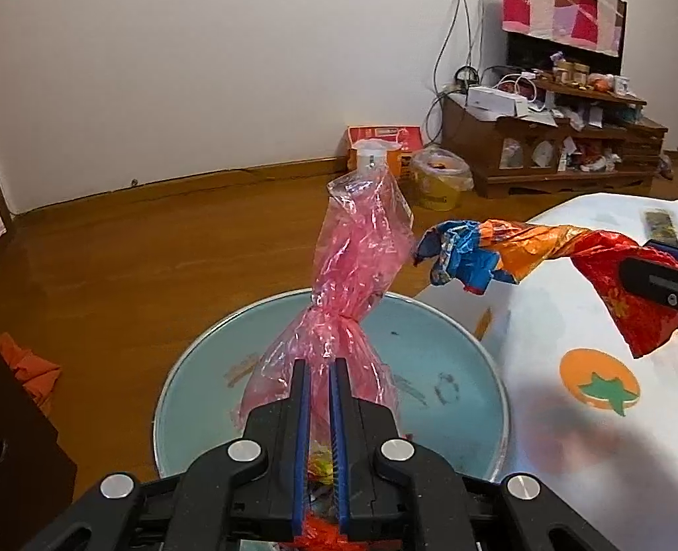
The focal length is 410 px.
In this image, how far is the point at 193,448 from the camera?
0.259m

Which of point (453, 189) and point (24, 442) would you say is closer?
point (24, 442)

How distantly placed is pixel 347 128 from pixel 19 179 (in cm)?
178.0

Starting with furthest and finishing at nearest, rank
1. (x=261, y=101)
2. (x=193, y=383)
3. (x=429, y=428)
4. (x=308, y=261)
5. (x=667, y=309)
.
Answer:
(x=261, y=101) > (x=308, y=261) > (x=429, y=428) > (x=193, y=383) > (x=667, y=309)

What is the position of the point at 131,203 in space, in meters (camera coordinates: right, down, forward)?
(-1.043, -0.363, 1.849)

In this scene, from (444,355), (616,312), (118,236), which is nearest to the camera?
(616,312)

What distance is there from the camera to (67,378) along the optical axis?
38.11 inches

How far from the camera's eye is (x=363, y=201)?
0.478 ft

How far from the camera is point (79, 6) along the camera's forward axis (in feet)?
4.129

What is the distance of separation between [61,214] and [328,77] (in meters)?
1.556

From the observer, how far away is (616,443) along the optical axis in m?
0.183

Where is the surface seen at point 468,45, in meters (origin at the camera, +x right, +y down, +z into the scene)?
(0.689, -1.191, 1.810)

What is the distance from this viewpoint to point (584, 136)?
176.6 centimetres

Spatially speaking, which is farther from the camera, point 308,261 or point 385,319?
point 308,261

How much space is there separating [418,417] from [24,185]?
89.42 inches

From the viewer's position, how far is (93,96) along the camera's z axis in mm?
1543

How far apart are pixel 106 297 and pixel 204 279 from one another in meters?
0.370

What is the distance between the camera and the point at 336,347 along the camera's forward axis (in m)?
0.130

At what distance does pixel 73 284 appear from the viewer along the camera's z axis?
1.333 metres

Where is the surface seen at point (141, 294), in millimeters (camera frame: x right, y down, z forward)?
(-680, 67, 1293)

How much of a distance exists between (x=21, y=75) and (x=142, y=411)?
1.716 metres

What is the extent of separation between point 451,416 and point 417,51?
1.952m

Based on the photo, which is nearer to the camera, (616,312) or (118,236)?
(616,312)
